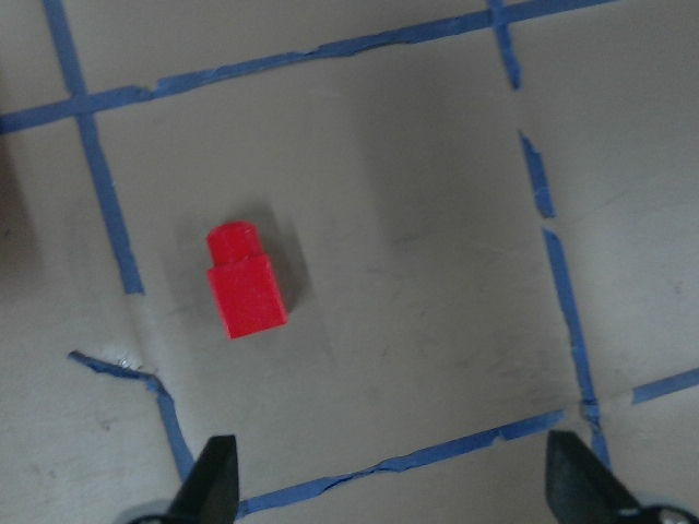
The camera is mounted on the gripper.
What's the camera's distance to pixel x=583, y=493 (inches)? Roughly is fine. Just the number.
5
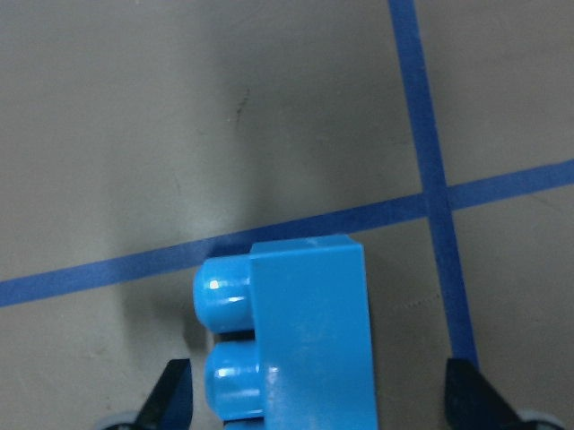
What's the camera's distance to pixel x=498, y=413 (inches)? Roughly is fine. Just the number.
4
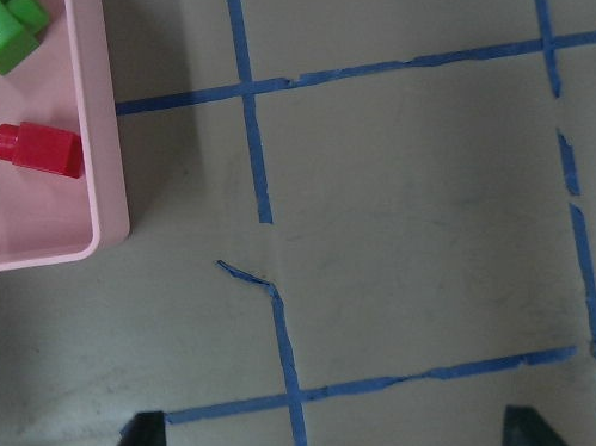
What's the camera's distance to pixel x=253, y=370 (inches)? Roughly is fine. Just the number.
17
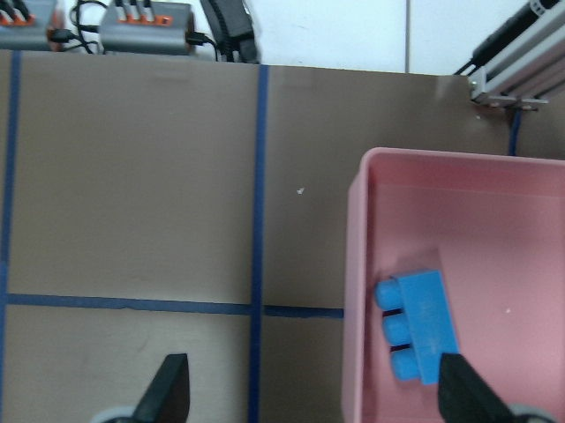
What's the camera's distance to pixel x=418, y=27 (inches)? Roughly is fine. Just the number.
19
